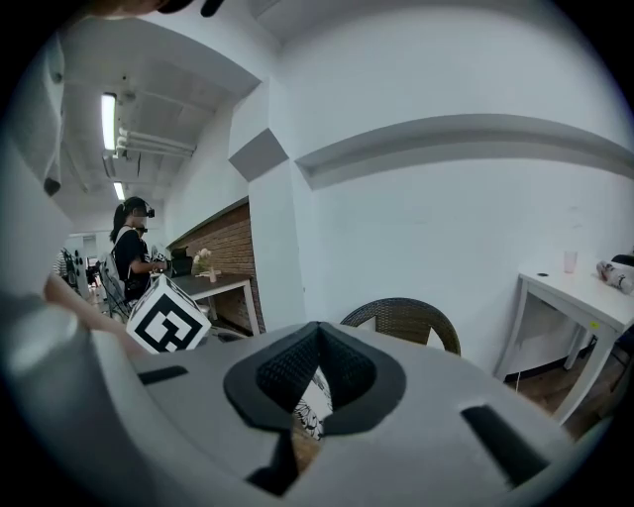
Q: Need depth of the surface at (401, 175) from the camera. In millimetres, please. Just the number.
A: 661
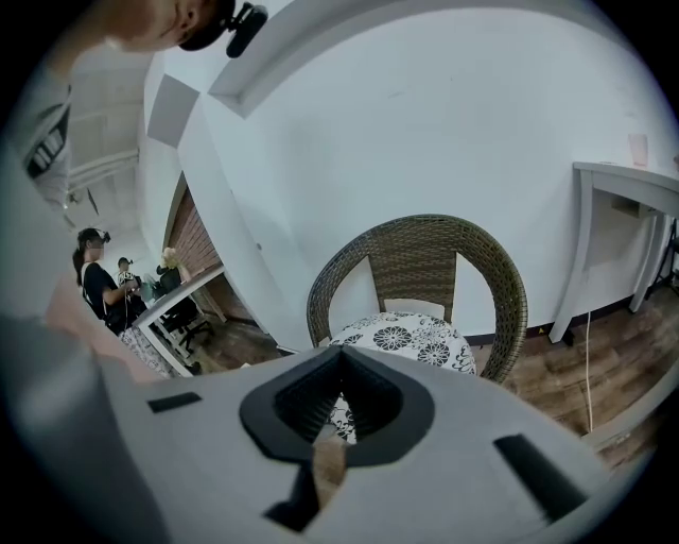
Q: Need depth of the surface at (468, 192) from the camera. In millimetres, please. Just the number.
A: 371
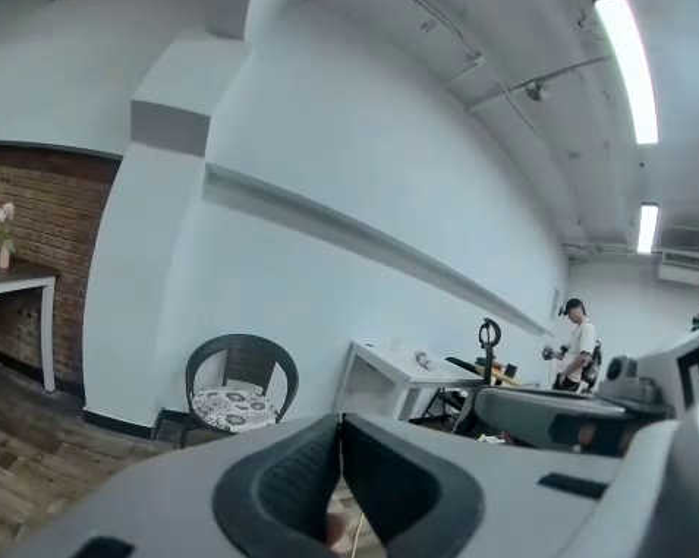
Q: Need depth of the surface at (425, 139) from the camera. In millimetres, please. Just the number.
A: 1541
